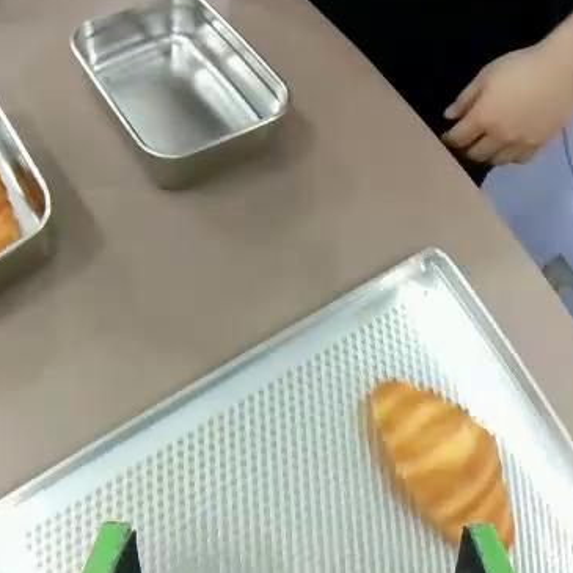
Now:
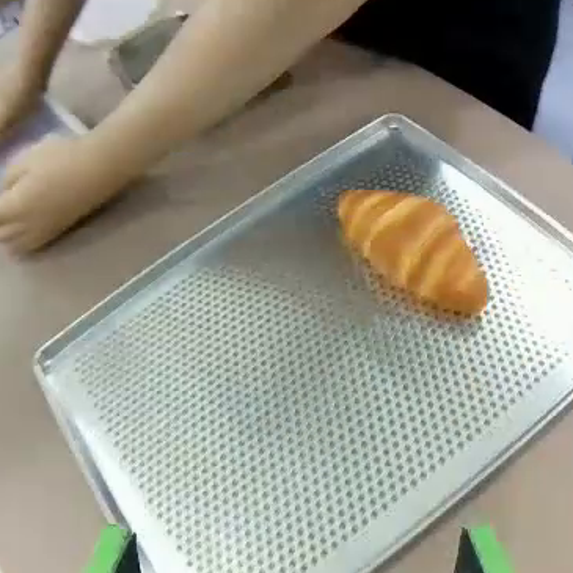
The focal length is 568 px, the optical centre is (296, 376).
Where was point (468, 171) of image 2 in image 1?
[506, 356]
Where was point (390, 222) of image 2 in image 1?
[446, 461]
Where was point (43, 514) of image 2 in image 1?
out of view
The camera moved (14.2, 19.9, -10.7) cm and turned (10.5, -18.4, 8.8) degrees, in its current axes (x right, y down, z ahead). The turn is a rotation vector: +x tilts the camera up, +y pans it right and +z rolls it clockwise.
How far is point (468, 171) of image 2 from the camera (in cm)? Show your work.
Match in image 1: (506, 356)
Lens distortion: too large to triangulate
Estimated depth ≈ 45.8 cm
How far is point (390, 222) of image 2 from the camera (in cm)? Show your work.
Match in image 1: (446, 461)
Lens distortion: small
Without the rotation = (446, 461) rotated by (-10.5, 18.4, -8.8) degrees = (704, 550)
Disparity in y = 550 − 222 = 328 px
Pixels from centre = 550 − 376 = 174 px
Depth = (focal length × move down − pixels from centre × move ahead) ÷ disparity = (568 × 19.9 − 174 × (-10.7)) ÷ 328 = (11303.2 − (-1861.8)) ÷ 328 = 13165 ÷ 328 = 40.1 cm
